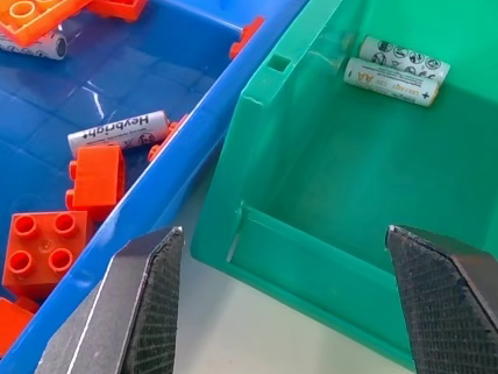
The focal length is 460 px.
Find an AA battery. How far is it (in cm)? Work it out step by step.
Position in the image: (148, 128)
Edge pixels: (70, 147), (168, 124)
Size in the image = √((168 - 70)² + (147 - 124)²) = 101 px
Real size ≈ 4.7 cm
Depth = focal length × real size / size in the image = 460 × 4.7 / 101 = 21.4 cm
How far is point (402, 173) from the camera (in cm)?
22.9
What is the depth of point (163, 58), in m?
0.25
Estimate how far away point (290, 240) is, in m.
0.17
